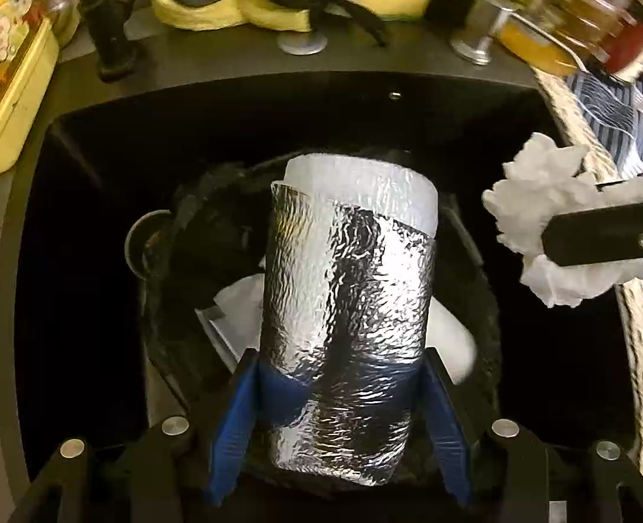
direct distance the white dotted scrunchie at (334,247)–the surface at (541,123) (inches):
no white dotted scrunchie in view
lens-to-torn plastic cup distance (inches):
no torn plastic cup in this image
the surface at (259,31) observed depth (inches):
9
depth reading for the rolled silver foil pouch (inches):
4
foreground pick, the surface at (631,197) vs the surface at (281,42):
surface at (631,197)
